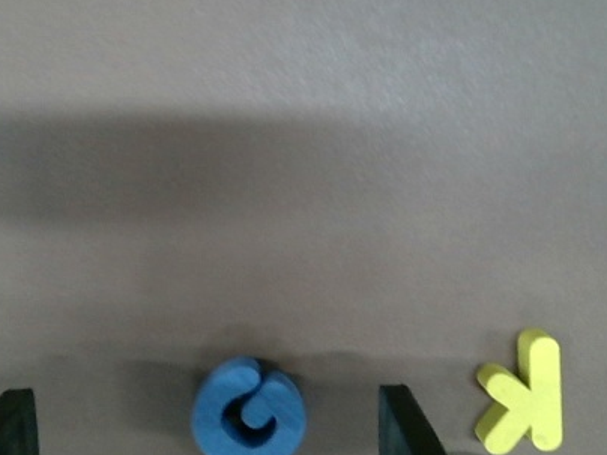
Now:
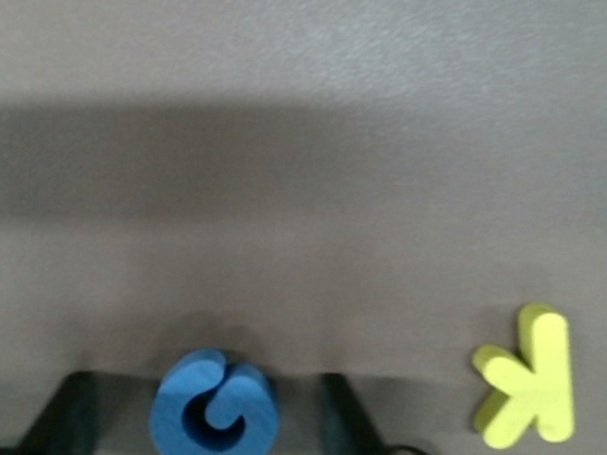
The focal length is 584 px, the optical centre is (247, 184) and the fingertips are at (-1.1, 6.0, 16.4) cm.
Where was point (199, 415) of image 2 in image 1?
[236, 414]
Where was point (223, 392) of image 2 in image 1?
[258, 395]
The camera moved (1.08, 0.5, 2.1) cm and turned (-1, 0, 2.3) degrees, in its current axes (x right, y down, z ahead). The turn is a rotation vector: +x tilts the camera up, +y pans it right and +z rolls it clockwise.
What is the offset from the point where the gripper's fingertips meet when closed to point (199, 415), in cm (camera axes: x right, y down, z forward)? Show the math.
Same point in image 1: (236, 414)
Lens distortion: small
With the camera's turn undone = (236, 414) rotated by (1, 0, -2.3) degrees = (245, 403)
Disparity in x = 245 − 199 = 46 px
Pixels from centre = 245 − 247 = -2 px
Depth = (focal length × move right − pixels from centre × move ahead) ÷ disparity = (584 × 1.08 − (-2) × 2.1) ÷ 46 = (630.72 − (-4.2)) ÷ 46 = 634.92 ÷ 46 = 13.8 cm
Right of the camera = (x − centre x) × depth ÷ focal length = (199 − 247) × 13.8 ÷ 584 = -1.1 cm
Down from the camera = (y − centre y) × depth ÷ focal length = (415 − 184) × 13.8 ÷ 584 = 5.5 cm
From the fingertips = (right, down, depth) − fingertips = (-1.1, 5.5, 13.8) − (-1.1, 6.0, 16.4) = (0.0, -0.5, -2.6) cm
Would the fingertips close on that exact spot? maybe
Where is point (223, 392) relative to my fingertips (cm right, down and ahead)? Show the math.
Same point in image 1: (258, 395)
Lens distortion: small
With the camera's turn undone = (258, 395) rotated by (1, 0, -2.3) degrees = (266, 383)
Disparity in x = 266 − 223 = 43 px
Pixels from centre = 266 − 247 = 19 px
Depth = (focal length × move right − pixels from centre × move ahead) ÷ disparity = (584 × 1.08 − 19 × 2.1) ÷ 43 = (630.72 − 39.9) ÷ 43 = 590.82 ÷ 43 = 13.7 cm
Right of the camera = (x − centre x) × depth ÷ focal length = (223 − 247) × 13.7 ÷ 584 = -0.6 cm
Down from the camera = (y − centre y) × depth ÷ focal length = (392 − 184) × 13.7 ÷ 584 = 4.9 cm
From the fingertips = (right, down, depth) − fingertips = (-0.6, 4.9, 13.7) − (-1.1, 6.0, 16.4) = (0.5, -1.1, -2.7) cm
Would the fingertips close on that exact spot? maybe
